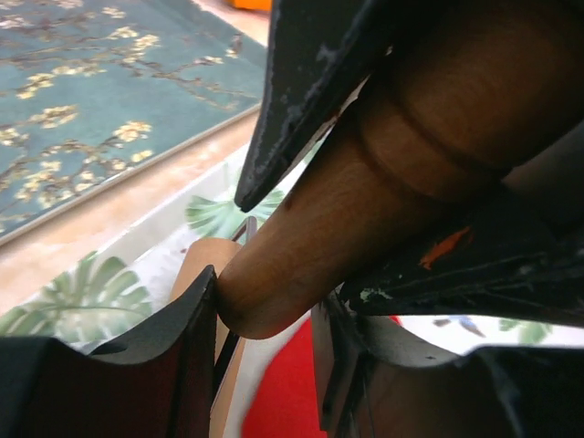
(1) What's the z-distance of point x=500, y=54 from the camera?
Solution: The distance from the camera to point x=500, y=54 comes out to 0.050 meters.
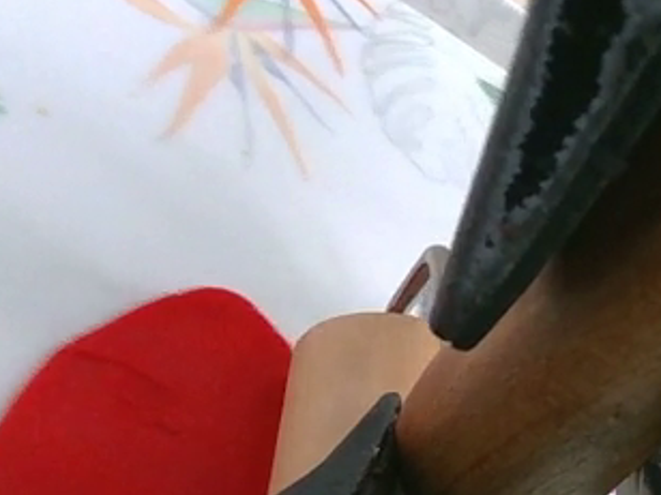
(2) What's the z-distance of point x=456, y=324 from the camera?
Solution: The distance from the camera to point x=456, y=324 comes out to 0.079 meters.
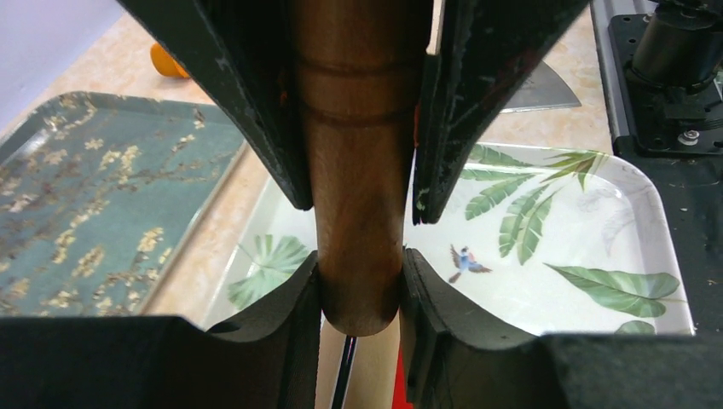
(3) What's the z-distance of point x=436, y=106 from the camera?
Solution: The distance from the camera to point x=436, y=106 comes out to 0.066 meters.
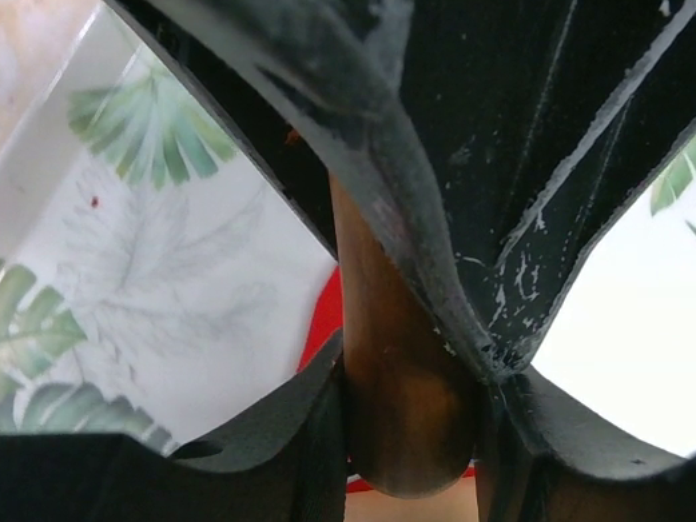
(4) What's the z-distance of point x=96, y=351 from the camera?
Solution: The distance from the camera to point x=96, y=351 comes out to 0.202 meters.
